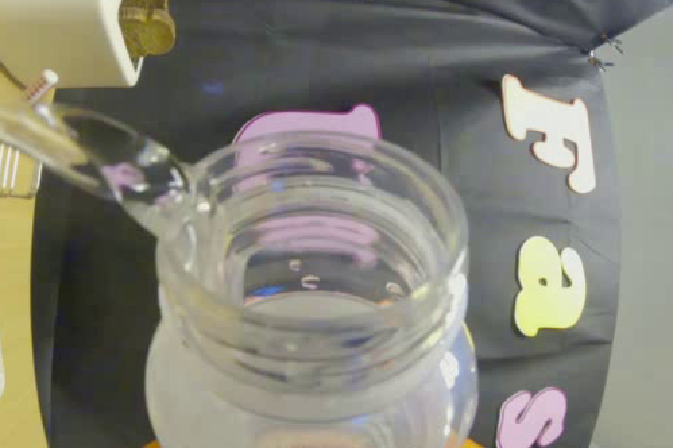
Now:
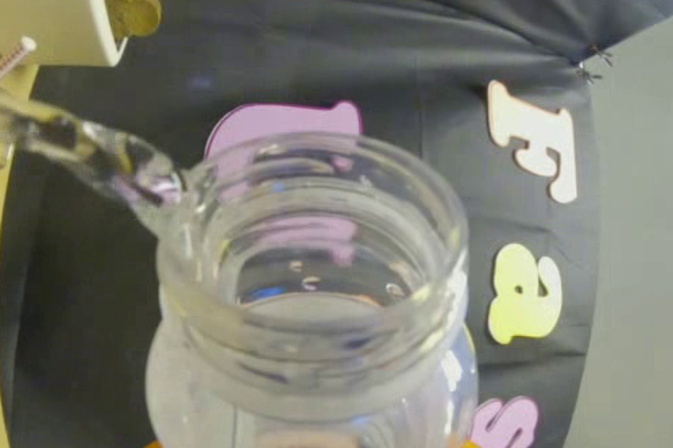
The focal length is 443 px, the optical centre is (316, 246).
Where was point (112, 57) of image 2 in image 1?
[130, 77]
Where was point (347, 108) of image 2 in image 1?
[364, 111]
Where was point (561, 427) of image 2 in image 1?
[589, 417]
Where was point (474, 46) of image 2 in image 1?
[485, 41]
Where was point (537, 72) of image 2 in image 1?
[549, 63]
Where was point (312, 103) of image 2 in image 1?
[330, 108]
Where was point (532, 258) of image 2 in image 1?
[554, 249]
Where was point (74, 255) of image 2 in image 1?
[105, 271]
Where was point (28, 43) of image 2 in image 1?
[51, 76]
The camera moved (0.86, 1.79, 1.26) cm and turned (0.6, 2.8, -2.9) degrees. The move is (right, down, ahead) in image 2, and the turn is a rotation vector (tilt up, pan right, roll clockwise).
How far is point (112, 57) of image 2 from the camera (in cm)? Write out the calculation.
Same point in image 1: (130, 77)
Lens distortion: too large to triangulate
Estimated depth ≈ 42.0 cm
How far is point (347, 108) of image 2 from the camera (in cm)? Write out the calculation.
Same point in image 1: (364, 111)
Lens distortion: too large to triangulate
Estimated depth ≈ 82.3 cm
